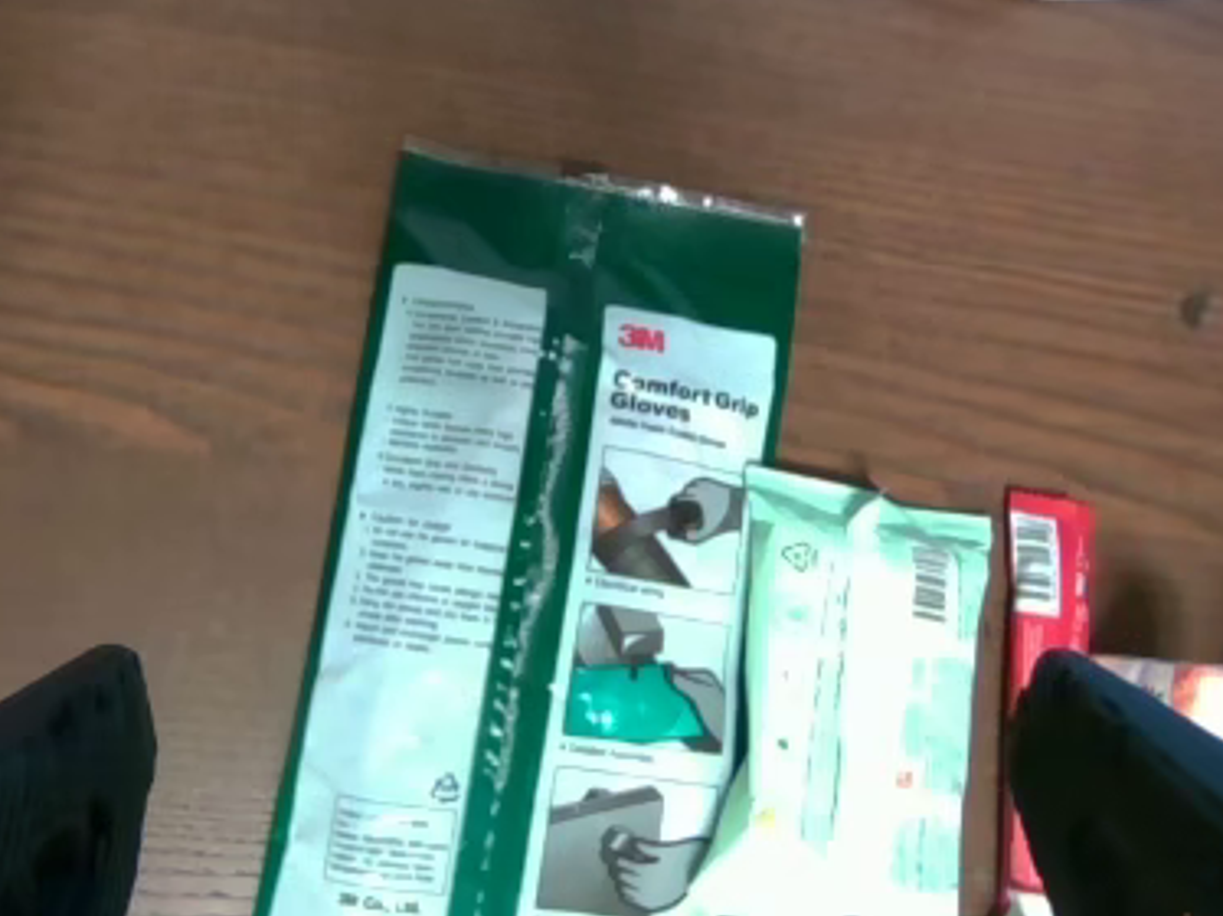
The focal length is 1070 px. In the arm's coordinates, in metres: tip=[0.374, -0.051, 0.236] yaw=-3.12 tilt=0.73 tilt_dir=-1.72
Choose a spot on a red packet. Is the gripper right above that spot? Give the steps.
Red packet: at (1048, 521)
Where the gripper would land: (453, 641)
Error right in the picture ≈ 0.198 m
Error up in the picture ≈ 0.039 m
Picture right, in the arm's axes = (cos(yaw), sin(yaw)) = (cos(-3.12), sin(-3.12)) = (-1.000, -0.022)
Picture up, in the arm's axes = (-sin(yaw), cos(yaw)) = (0.022, -1.000)
Move = error right × picture right + error up × picture up = 0.198 × (-1.000, -0.022) + 0.039 × (0.022, -1.000) = (-0.197, -0.043) m
Goal = tip + move = (0.374, -0.051) + (-0.197, -0.043) = (0.177, -0.094) m
Distance to move = √((-0.197)² + (-0.043)²) = 0.202 m
Lined up (within 0.02 m)? 0.202 ≥ 0.02, so no
